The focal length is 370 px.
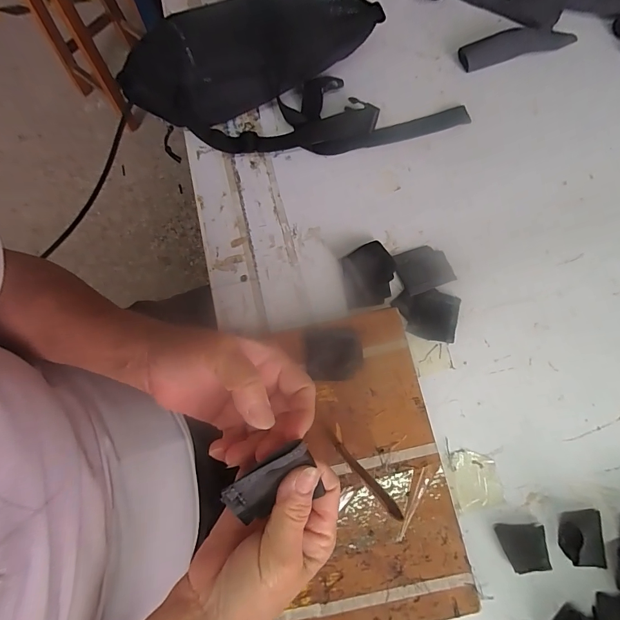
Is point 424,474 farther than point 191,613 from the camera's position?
Yes

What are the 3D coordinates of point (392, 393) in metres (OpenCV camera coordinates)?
(0.080, 0.081, 0.358)

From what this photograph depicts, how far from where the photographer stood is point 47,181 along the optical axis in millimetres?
1371

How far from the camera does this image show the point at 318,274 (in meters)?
0.40

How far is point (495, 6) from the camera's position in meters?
0.47

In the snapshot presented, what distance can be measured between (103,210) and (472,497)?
54.38 inches

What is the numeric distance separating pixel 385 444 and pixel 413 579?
113 mm

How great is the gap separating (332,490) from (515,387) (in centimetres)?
23.5

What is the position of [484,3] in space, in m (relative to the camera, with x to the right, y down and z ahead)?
(0.227, -0.397, 0.479)

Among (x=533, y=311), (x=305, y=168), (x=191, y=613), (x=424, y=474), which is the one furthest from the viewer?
(x=305, y=168)

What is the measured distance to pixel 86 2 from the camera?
5.230ft

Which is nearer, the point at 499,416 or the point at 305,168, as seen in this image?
the point at 499,416

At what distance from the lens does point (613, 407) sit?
36.6 cm

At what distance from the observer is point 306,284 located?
0.40 metres

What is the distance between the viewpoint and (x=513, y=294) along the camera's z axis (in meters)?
0.39

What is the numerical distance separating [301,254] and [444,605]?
35.1 centimetres

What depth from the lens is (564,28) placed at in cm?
47.0

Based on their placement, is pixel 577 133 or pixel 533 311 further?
pixel 577 133

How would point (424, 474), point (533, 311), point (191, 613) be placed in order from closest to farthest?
point (191, 613)
point (424, 474)
point (533, 311)

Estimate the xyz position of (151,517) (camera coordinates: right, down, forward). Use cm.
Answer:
(-13.2, 17.3, 30.8)

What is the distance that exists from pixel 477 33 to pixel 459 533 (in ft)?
1.84

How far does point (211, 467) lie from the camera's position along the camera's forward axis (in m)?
0.41

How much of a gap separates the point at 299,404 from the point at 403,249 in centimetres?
23.7
